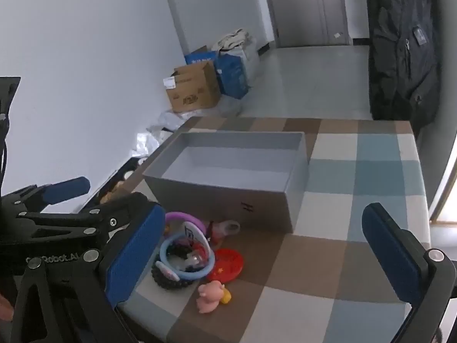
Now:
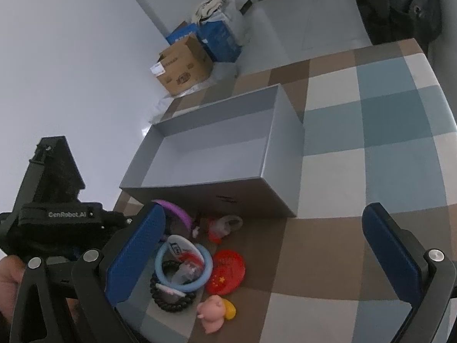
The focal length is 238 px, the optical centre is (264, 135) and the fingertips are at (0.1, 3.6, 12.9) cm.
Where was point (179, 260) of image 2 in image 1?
[189, 248]
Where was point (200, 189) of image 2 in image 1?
[227, 192]
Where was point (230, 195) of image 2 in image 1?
[251, 203]
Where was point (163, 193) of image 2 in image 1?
[186, 188]
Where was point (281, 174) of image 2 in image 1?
[293, 198]
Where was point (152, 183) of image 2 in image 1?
[174, 178]
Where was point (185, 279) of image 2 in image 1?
[190, 267]
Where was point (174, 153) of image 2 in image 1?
[194, 161]
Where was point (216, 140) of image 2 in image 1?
[233, 162]
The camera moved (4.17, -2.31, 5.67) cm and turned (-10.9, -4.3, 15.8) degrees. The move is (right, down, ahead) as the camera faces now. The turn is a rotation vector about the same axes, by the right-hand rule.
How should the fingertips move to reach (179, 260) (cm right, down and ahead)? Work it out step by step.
In image 1: (189, 248)
Lens distortion: too large to triangulate
Depth ≈ 17.8 cm
Right of the camera ≈ -7.5 cm
Down from the camera ≈ 11.1 cm
Offset = (right, down, depth) - fingertips = (-7.5, 11.1, 17.8) - (0.1, 3.6, 12.9) = (-7.6, 7.5, 4.9) cm
If I closed now, would that point be between the fingertips? no
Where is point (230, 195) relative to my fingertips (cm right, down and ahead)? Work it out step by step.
In image 1: (251, 203)
Lens distortion: small
Corrected for the turn = (251, 203) rotated by (10.9, 4.3, -15.8) degrees = (281, 155)
Shift in x = 281 - 230 = 51 px
Pixels from centre = 281 - 264 = 17 px
Depth = (focal length × move right - pixels from centre × move ahead) / shift = (238 × 4.17 - 17 × 5.67) / 51 = (992.46 - 96.39) / 51 = 896.07 / 51 = 17.6 cm
Right of the camera ≈ -2.6 cm
Down from the camera ≈ 4.6 cm
Offset = (right, down, depth) - fingertips = (-2.6, 4.6, 17.6) - (0.1, 3.6, 12.9) = (-2.7, 1.0, 4.7) cm
If I closed now, would that point be between the fingertips? no
